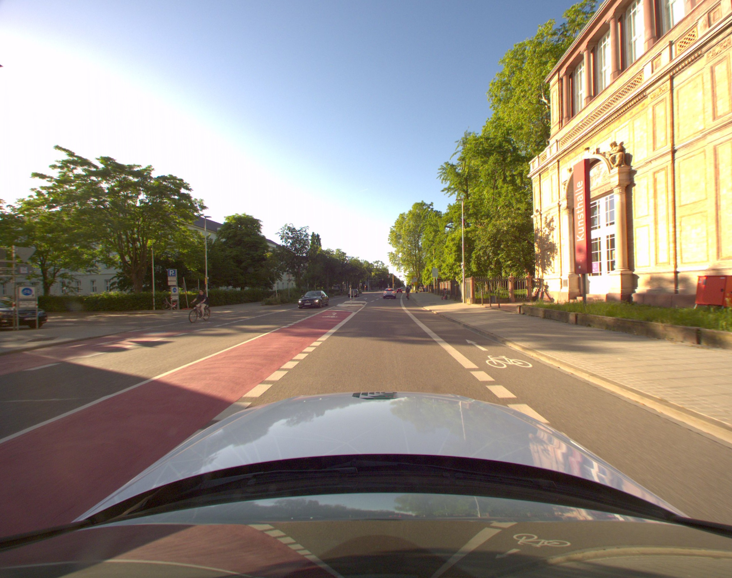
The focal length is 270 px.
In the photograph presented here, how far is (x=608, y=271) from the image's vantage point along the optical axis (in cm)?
1459

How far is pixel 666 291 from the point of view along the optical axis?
11046mm

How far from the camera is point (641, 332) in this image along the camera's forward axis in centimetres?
711

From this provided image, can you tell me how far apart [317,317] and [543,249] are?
16.8 metres

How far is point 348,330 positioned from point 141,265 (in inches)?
1115

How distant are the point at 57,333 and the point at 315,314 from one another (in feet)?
35.9

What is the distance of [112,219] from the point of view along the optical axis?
24.4 meters

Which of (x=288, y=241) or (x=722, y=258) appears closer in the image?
(x=722, y=258)

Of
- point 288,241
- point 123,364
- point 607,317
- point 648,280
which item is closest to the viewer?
point 123,364

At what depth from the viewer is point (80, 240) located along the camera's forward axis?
2186 cm

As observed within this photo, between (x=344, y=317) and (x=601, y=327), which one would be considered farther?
(x=344, y=317)

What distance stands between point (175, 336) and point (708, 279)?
17.9 m

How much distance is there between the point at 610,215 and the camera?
14.3 m

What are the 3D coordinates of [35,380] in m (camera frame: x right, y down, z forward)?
(-5.88, 1.60, 4.79)

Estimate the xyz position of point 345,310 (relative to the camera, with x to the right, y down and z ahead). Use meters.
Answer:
(-1.71, 1.54, 18.21)

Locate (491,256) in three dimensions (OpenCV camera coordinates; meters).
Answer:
(9.33, -2.34, 21.25)

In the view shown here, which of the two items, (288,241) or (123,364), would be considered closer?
(123,364)

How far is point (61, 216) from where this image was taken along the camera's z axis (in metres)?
24.0

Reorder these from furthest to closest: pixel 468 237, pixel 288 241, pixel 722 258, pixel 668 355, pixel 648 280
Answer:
1. pixel 288 241
2. pixel 468 237
3. pixel 648 280
4. pixel 722 258
5. pixel 668 355

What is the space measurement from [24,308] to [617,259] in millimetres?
28559

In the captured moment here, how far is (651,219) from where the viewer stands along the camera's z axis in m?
11.7

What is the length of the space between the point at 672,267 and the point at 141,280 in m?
37.8

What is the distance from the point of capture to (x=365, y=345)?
283 inches
